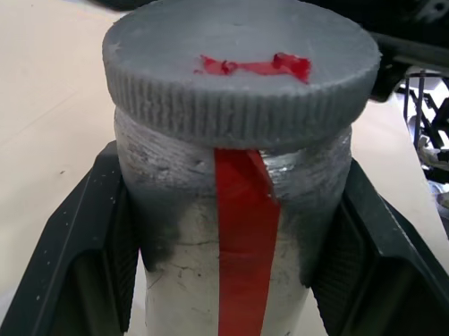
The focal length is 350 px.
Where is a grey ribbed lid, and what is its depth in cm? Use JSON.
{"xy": [190, 23], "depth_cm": 7.0}
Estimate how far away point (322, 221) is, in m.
0.06
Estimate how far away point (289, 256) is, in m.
0.06
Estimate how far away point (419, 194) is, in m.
0.35
